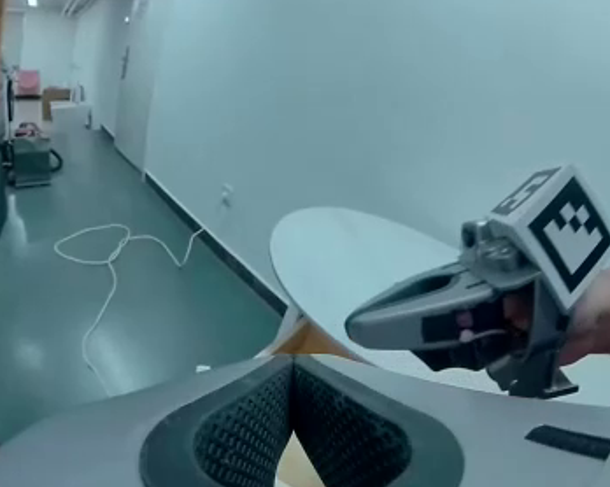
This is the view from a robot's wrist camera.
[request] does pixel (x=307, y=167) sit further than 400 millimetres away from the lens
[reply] yes
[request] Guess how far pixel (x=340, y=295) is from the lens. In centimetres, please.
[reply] 41.0 centimetres
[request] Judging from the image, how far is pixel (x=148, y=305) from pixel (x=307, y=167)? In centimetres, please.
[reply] 95.9 centimetres
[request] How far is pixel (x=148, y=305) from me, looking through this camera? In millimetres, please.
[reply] 1103 millimetres
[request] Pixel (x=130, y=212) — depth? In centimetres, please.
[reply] 165.8 centimetres
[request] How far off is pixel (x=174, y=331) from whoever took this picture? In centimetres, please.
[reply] 105.0 centimetres
